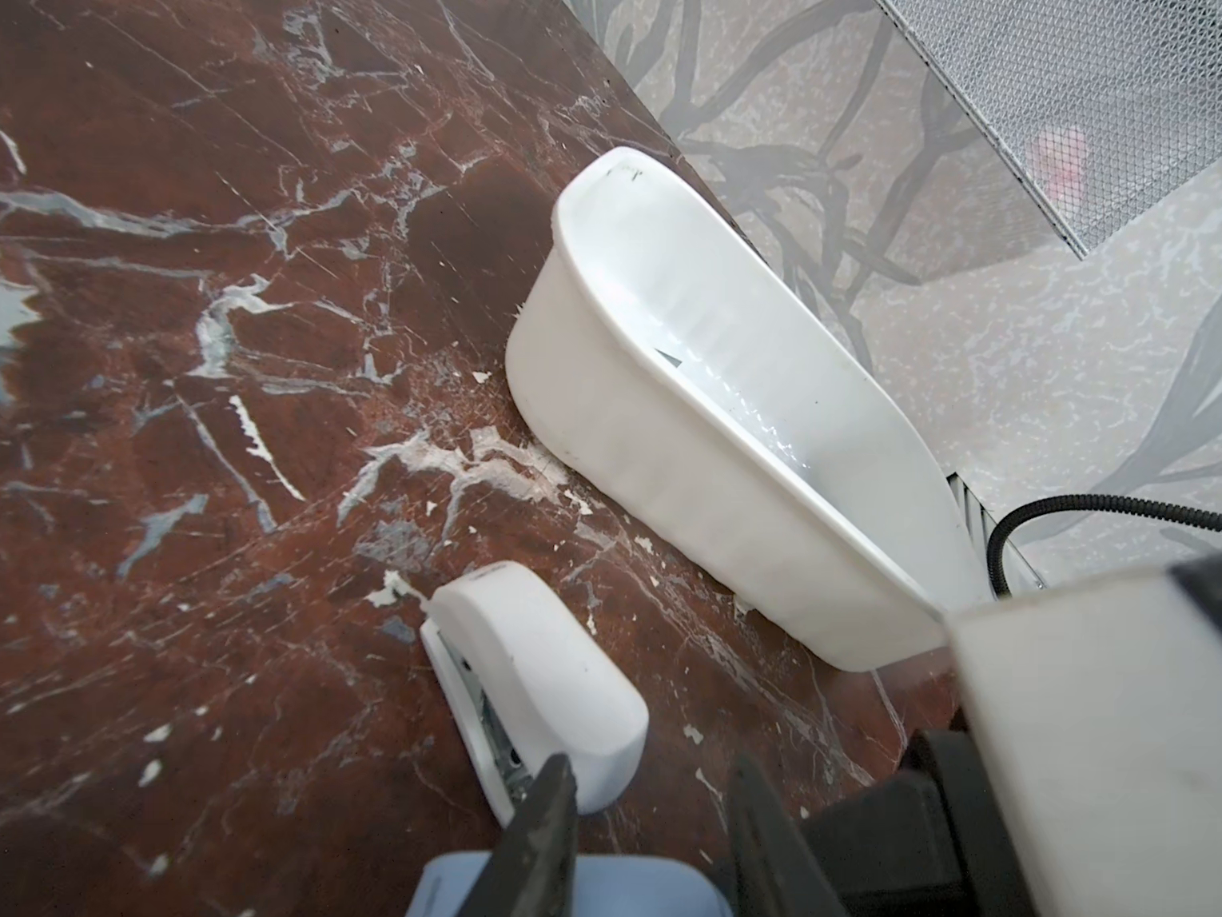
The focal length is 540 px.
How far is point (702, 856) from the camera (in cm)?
16.1
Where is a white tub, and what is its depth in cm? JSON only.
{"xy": [758, 451], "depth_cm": 16.8}
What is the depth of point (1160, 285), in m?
0.500
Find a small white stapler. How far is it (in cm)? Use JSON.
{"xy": [539, 697], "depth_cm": 11.6}
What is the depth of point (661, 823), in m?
0.157
